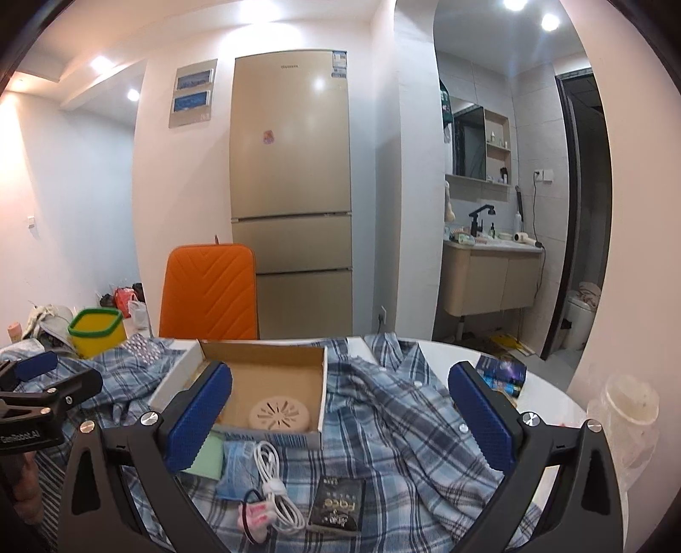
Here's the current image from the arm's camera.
Out of the plaid shirt seen at (383,426) and point (476,99), which one is the farther away?
A. the plaid shirt seen at (383,426) B. point (476,99)

B. point (476,99)

farther from camera: point (165,199) or point (492,203)?
A. point (492,203) B. point (165,199)

A. point (492,203)

Range to point (498,176)?
A. 5.1 feet B. 9.0 feet C. 15.7 feet

A. 5.1 feet

Compare the depth of point (399,152) and point (136,276). Which is farther?
A. point (399,152) B. point (136,276)

B. point (136,276)

How far off is the plaid shirt seen at (383,426) from point (476,99)?
A. 7.1 feet B. 1.8 feet C. 3.5 feet

A. 7.1 feet

Say whether point (359,495) is located less than 1 foot from the camera that shot this.
A. No B. Yes

B. Yes

